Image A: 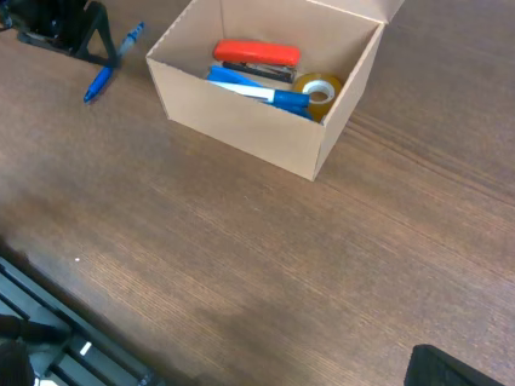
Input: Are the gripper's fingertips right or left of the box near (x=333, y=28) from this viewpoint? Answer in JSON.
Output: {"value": "left"}
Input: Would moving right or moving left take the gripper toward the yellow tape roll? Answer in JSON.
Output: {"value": "right"}
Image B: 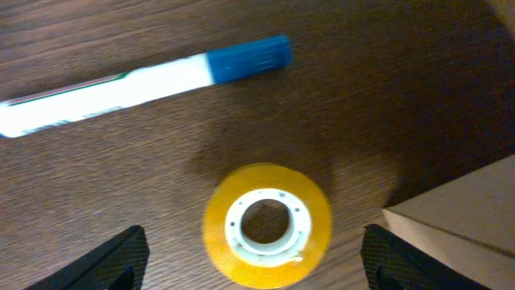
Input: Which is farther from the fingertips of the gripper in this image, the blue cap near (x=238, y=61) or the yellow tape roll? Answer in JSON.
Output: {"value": "blue cap"}
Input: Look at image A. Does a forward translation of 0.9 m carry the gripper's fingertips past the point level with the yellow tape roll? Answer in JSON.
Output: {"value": true}
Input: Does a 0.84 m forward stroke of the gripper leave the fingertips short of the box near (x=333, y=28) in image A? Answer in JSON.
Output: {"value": false}
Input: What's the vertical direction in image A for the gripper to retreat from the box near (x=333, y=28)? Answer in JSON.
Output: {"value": "down"}
